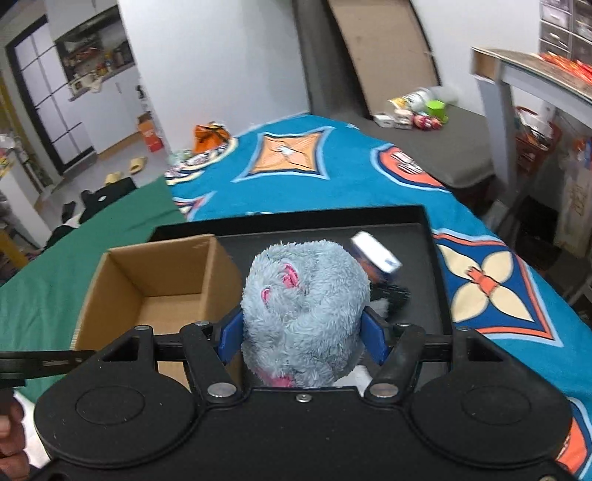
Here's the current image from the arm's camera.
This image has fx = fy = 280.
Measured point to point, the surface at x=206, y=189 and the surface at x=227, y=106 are 1092 millimetres apart.
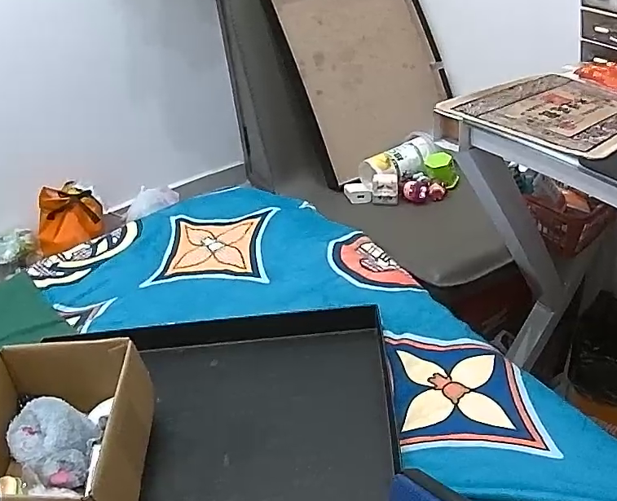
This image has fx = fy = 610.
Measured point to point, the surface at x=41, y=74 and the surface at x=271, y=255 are 1161 millimetres apart.
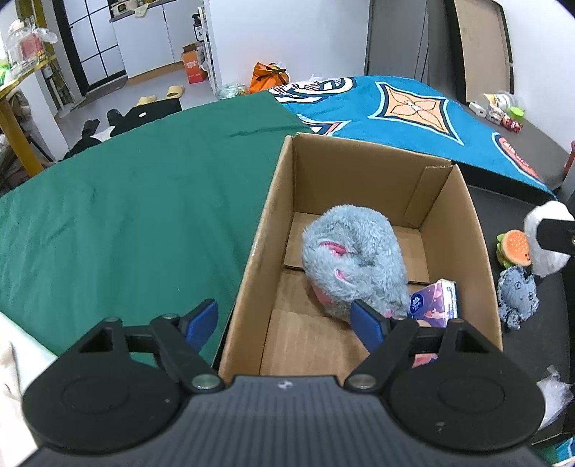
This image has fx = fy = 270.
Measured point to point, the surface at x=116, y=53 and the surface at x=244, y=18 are 1962 millimetres apart.
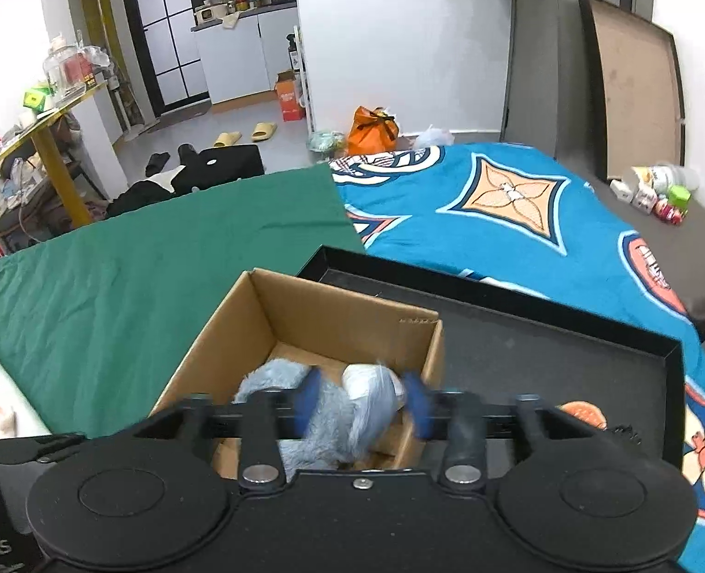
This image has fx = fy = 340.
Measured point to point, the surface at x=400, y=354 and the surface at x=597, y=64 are 665 millimetres apart.
